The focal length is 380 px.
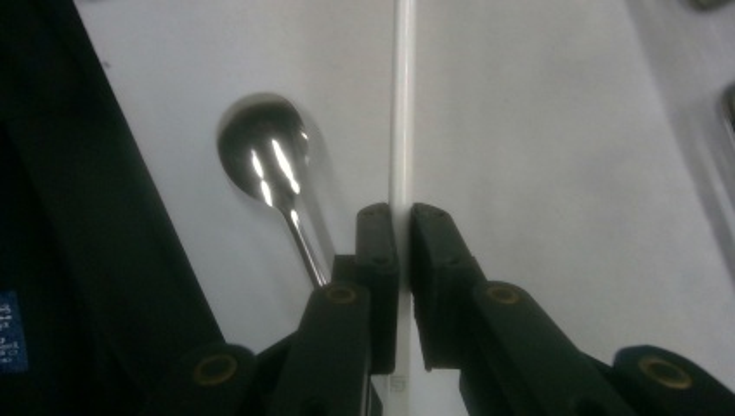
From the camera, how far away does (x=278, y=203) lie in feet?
0.51

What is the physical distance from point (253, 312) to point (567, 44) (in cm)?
18.1

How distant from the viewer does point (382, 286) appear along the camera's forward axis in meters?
0.07

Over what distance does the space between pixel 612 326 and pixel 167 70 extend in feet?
0.74

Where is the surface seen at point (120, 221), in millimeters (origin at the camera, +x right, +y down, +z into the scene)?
(-124, 6, 189)

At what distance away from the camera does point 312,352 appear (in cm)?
5.4

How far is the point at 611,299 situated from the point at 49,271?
281 millimetres

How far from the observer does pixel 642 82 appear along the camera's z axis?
0.17 m

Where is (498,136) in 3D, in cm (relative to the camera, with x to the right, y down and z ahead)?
(5.7, -3.2, 16.5)

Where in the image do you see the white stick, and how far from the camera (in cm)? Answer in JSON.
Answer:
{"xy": [401, 111], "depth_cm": 8.6}

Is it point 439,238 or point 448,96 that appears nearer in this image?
point 439,238

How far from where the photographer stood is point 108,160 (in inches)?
7.78

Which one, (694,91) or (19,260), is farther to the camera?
(19,260)

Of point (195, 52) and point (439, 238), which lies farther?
point (195, 52)

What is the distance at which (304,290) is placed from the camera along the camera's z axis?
165mm

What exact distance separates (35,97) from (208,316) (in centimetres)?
16.6

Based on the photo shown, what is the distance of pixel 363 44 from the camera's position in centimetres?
16.2

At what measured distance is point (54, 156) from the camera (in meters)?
0.20
